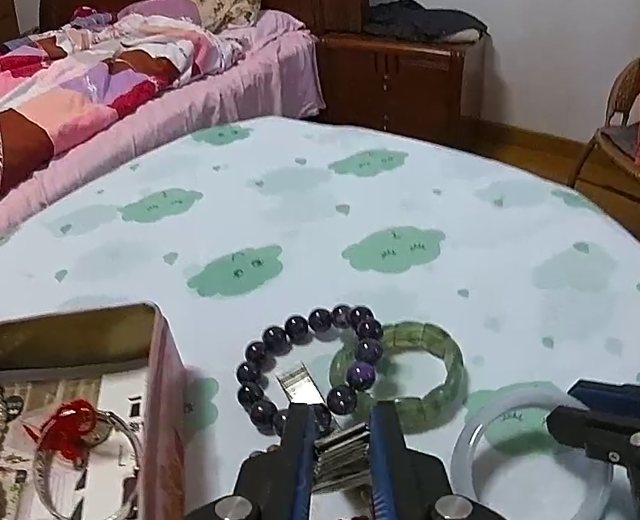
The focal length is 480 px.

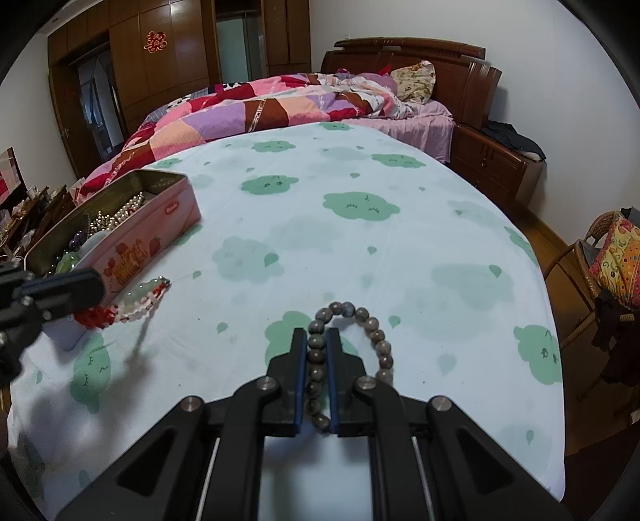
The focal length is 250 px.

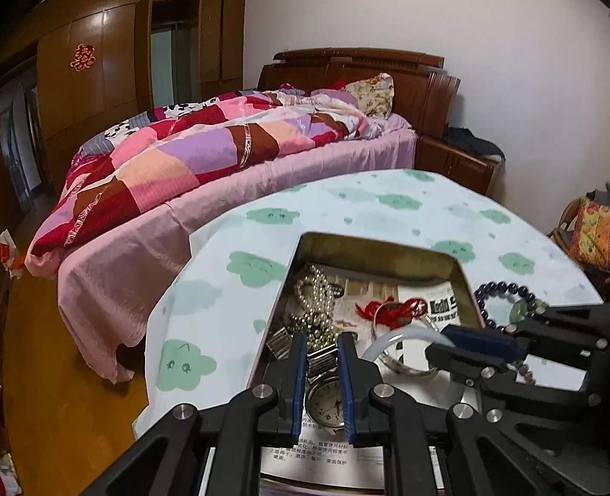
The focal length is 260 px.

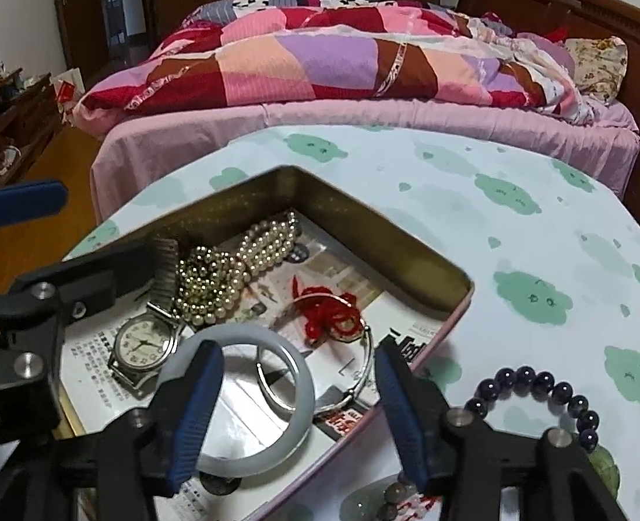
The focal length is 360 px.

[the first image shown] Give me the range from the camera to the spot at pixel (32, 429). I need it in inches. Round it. About 8 inches
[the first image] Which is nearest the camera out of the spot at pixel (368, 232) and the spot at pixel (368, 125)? The spot at pixel (368, 232)
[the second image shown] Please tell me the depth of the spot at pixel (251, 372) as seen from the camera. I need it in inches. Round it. About 5 inches
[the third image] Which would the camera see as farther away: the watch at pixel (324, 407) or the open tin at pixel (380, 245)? The open tin
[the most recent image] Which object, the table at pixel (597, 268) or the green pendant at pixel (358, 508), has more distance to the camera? The table
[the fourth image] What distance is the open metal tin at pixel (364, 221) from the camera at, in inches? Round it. About 8 inches
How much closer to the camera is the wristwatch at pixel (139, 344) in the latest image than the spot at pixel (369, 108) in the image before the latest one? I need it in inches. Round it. 52 inches
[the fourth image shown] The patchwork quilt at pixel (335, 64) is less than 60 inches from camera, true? Yep
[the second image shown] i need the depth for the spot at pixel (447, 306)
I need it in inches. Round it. About 5 inches
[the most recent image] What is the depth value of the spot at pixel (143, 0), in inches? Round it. About 128 inches
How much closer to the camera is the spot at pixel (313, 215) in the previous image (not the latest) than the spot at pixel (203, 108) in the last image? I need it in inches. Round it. 16 inches
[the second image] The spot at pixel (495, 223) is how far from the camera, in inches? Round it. About 7 inches
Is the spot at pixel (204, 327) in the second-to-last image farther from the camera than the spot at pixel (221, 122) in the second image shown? Nope
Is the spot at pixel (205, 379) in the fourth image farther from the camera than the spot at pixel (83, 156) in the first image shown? Nope
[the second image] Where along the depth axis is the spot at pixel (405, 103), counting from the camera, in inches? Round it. About 47 inches
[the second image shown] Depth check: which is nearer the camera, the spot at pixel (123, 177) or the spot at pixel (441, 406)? The spot at pixel (441, 406)
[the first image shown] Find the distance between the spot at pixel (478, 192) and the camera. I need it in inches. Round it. About 14 inches
